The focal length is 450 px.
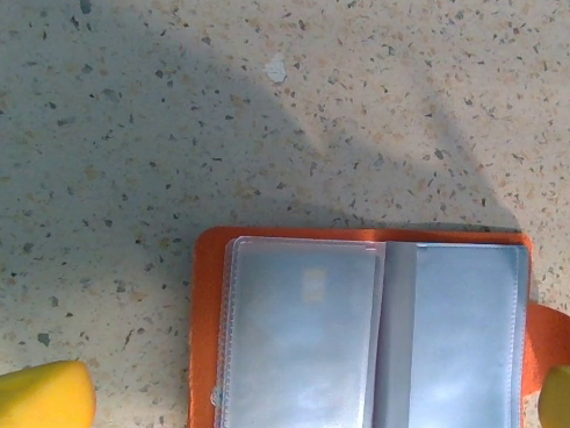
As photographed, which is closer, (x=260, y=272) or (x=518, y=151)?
(x=260, y=272)

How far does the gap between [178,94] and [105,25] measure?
0.100 feet

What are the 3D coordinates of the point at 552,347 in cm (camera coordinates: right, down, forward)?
(11.6, 5.8, 18.9)

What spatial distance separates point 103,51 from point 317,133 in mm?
76

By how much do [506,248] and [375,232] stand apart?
2.35 inches

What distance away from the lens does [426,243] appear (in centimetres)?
16.6

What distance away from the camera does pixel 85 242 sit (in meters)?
0.15

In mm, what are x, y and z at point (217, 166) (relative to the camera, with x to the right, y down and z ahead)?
(-23, -16, 157)

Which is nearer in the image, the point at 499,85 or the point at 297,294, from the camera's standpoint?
the point at 297,294

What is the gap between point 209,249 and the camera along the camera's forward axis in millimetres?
139

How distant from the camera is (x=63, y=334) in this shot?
0.476ft

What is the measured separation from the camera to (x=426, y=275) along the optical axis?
0.17 metres

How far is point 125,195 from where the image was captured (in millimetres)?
150

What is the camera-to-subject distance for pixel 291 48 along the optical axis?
0.537ft

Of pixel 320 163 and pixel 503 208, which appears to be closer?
pixel 320 163

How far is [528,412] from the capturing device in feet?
0.64

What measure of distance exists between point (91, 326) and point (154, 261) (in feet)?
0.09

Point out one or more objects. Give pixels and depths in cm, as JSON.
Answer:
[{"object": "card holder", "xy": [448, 350], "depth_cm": 17.0}]
